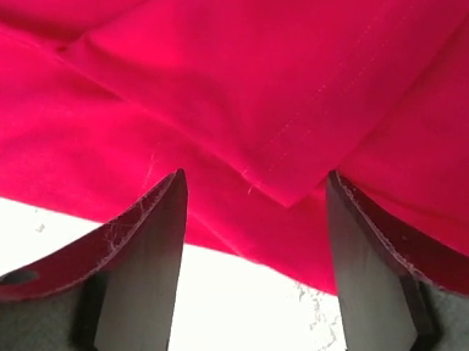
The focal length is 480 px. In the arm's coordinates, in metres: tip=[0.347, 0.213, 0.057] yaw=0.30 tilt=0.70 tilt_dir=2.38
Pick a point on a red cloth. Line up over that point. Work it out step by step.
Red cloth: pixel (408, 7)
Where the gripper would land: (292, 150)
Error right in the picture: about 0.039 m
Error up in the picture: about 0.054 m
Picture right, in the arm's axes = (cos(yaw), sin(yaw)) = (cos(0.30), sin(0.30)) = (0.955, 0.296)
Picture up, in the arm's axes = (-sin(yaw), cos(yaw)) = (-0.296, 0.955)
Move = error right * picture right + error up * picture up = 0.039 * (0.955, 0.296) + 0.054 * (-0.296, 0.955) = (0.021, 0.063) m
Goal = tip + move = (0.347, 0.213) + (0.021, 0.063) = (0.368, 0.276) m
Distance to move = sqrt(0.021^2 + 0.063^2) = 0.066 m
Already lined up (within 0.02 m)? 0.066 >= 0.02, so no
